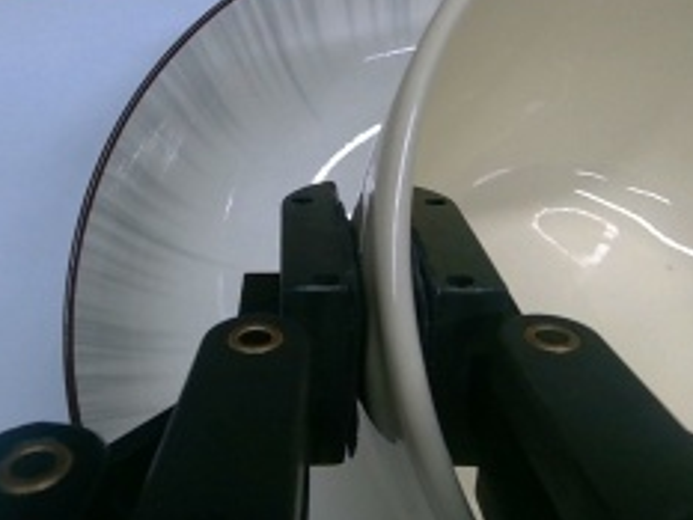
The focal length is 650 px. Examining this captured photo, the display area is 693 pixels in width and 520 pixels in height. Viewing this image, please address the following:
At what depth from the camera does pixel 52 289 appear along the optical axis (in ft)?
0.474

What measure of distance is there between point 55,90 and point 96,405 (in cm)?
8.9

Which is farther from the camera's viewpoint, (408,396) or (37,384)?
(37,384)

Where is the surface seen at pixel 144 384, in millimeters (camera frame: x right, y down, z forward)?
(-39, 24, 122)

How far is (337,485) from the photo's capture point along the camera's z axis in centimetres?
13.4

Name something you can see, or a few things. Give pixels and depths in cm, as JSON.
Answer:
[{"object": "saucer", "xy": [179, 167], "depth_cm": 13.5}]

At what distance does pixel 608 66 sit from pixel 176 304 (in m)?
0.095

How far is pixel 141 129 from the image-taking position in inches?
5.02

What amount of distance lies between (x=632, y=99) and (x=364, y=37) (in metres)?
0.063

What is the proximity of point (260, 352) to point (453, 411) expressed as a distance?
0.94 inches

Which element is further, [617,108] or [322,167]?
[322,167]

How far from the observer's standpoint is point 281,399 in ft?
0.198

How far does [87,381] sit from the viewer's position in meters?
0.111

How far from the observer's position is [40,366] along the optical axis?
139 millimetres

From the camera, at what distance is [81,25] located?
0.167 m

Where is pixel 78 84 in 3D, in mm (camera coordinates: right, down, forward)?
(-68, -45, 162)

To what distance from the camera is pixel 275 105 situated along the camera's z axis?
149 mm

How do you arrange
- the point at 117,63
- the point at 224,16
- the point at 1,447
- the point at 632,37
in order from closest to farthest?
1. the point at 1,447
2. the point at 632,37
3. the point at 224,16
4. the point at 117,63
